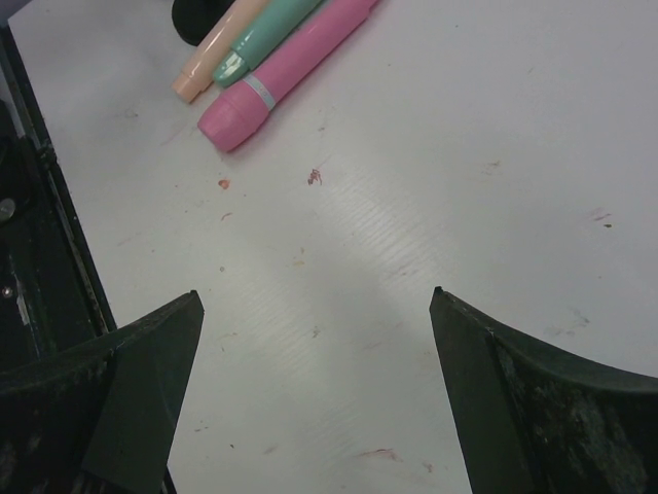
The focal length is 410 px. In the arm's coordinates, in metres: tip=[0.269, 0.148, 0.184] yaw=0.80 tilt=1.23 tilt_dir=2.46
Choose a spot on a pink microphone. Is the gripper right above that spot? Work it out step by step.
Pink microphone: at (243, 107)
Going straight down, the gripper lands at: (382, 349)
Error right in the image ≈ -0.109 m
Error up in the image ≈ 0.213 m
Image right, in the arm's axes = (cos(yaw), sin(yaw)) = (cos(0.80), sin(0.80)) = (0.697, 0.717)
Image up, in the arm's axes = (-sin(yaw), cos(yaw)) = (-0.717, 0.697)
Move = error right * image right + error up * image up = -0.109 * (0.697, 0.717) + 0.213 * (-0.717, 0.697) = (-0.229, 0.070) m
Target = tip + move = (0.269, 0.148) + (-0.229, 0.070) = (0.040, 0.218) m
Distance to move = sqrt((-0.229)^2 + 0.070^2) = 0.239 m
Lined up (within 0.02 m)? 0.239 >= 0.02, so no
